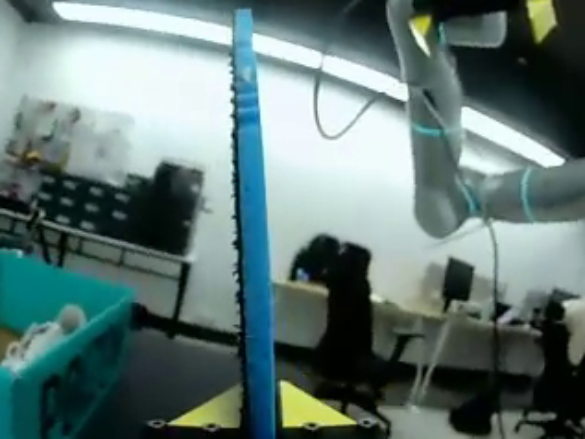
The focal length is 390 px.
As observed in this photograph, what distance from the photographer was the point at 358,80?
121.17 inches

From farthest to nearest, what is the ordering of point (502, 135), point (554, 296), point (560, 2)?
point (554, 296)
point (502, 135)
point (560, 2)

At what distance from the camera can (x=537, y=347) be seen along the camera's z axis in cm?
366.4

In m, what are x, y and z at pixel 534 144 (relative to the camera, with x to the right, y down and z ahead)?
(2.308, -0.732, 3.162)

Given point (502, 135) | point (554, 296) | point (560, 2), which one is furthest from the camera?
point (554, 296)

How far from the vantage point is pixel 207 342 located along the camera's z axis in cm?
312.0

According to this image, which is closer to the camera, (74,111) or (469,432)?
(469,432)

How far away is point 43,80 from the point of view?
114.86 inches

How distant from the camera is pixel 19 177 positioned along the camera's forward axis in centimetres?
274.0

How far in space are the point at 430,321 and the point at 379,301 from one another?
0.900 m

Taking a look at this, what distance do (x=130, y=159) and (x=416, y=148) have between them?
2.847 metres

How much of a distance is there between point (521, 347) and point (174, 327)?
3624 mm

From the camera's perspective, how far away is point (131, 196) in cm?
266.4

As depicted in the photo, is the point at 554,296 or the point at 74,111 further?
the point at 554,296

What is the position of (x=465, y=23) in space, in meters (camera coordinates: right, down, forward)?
(0.242, -0.273, 0.453)

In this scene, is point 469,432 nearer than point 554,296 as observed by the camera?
Yes

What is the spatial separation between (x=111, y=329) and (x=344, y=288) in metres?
1.782

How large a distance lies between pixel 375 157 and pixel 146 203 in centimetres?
198.3

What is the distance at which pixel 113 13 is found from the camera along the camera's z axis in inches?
101.54

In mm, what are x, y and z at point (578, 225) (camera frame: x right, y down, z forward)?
(3471, 29, 3799)

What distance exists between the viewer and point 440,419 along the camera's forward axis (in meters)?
2.476

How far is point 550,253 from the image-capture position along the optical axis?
12.220 feet

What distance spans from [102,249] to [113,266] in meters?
0.171
